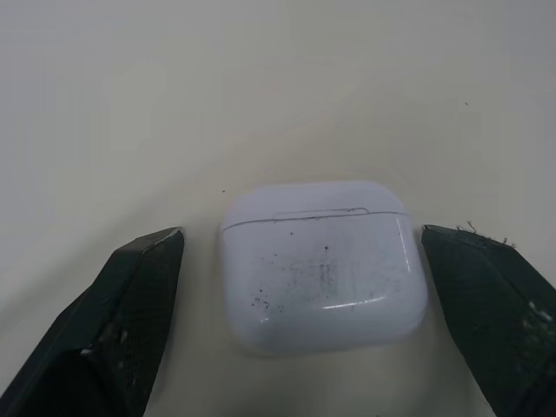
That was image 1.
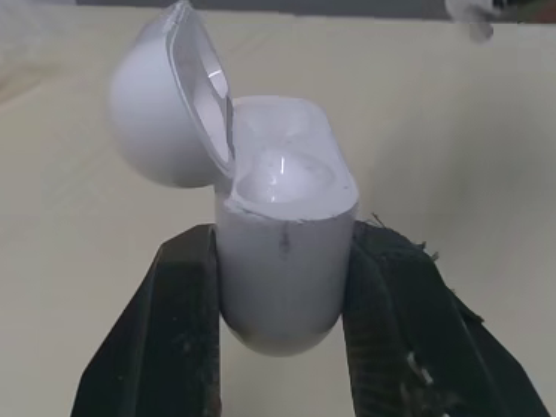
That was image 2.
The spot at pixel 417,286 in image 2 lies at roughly 7 cm from the camera.
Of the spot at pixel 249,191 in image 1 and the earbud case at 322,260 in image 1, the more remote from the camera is the spot at pixel 249,191 in image 1.
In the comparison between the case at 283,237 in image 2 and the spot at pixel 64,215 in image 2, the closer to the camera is the case at 283,237 in image 2.
